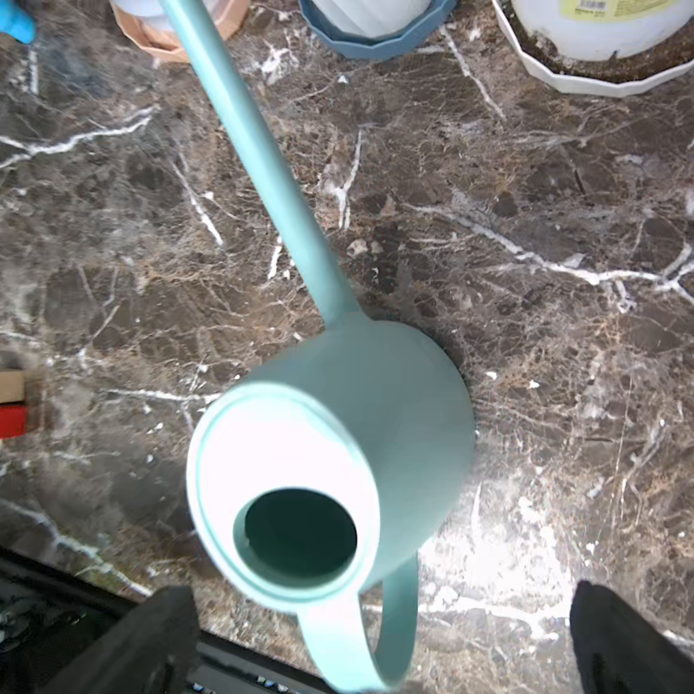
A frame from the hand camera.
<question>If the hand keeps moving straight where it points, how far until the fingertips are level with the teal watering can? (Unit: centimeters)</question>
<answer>5.5</answer>
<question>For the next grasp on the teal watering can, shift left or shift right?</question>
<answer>left</answer>
